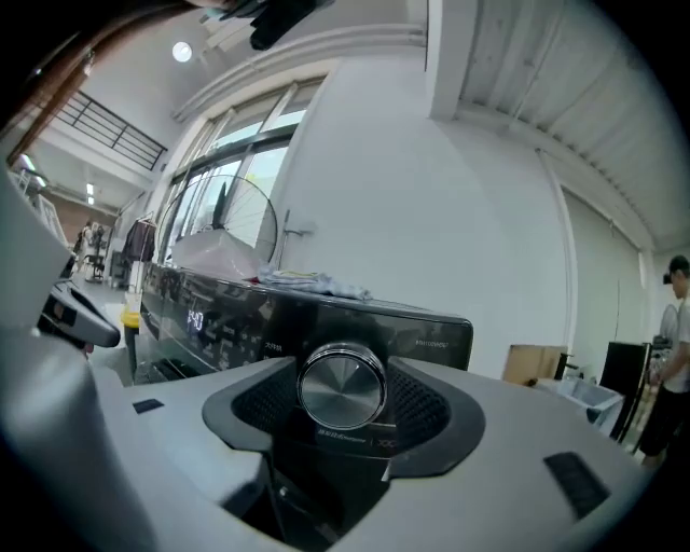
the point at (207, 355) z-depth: 5.5 inches
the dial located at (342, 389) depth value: 4.0 inches
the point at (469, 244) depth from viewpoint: 30.9 inches
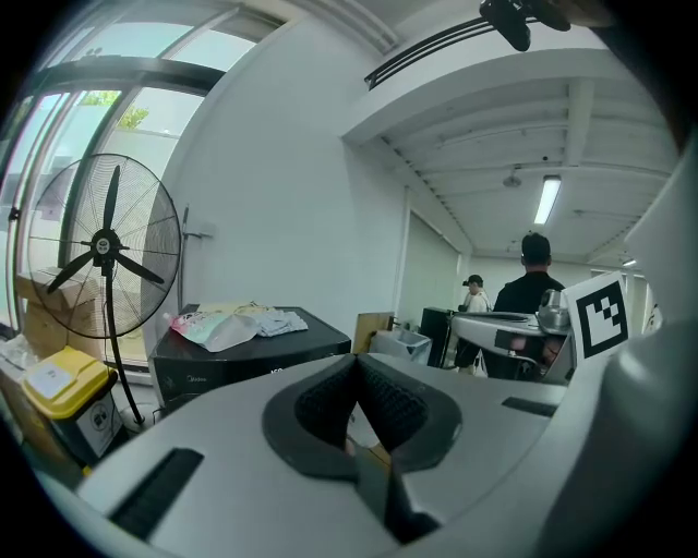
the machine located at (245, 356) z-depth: 13.6 inches
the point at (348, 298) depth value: 61.5 inches
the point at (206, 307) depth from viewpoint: 20.7 inches
